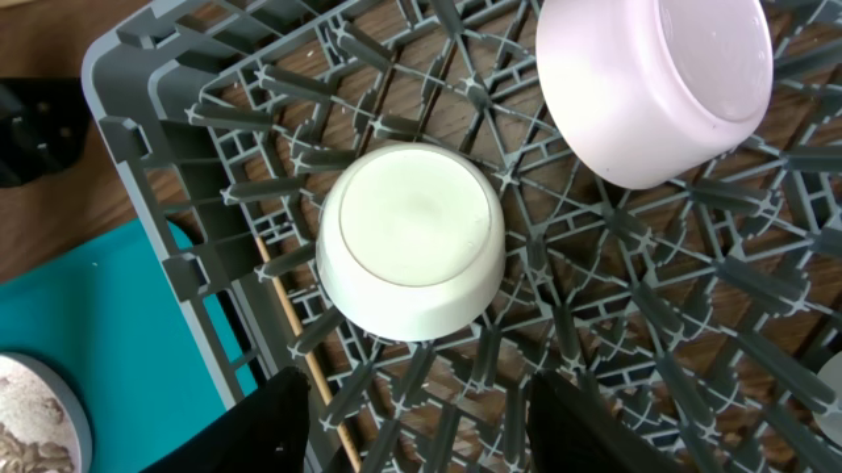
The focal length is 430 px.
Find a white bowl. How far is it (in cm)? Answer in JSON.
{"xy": [411, 255], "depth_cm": 21.9}
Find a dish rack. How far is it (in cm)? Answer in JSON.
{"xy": [697, 260], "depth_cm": 27.5}
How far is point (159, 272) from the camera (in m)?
0.393
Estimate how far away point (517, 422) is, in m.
0.283
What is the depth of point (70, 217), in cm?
41.2
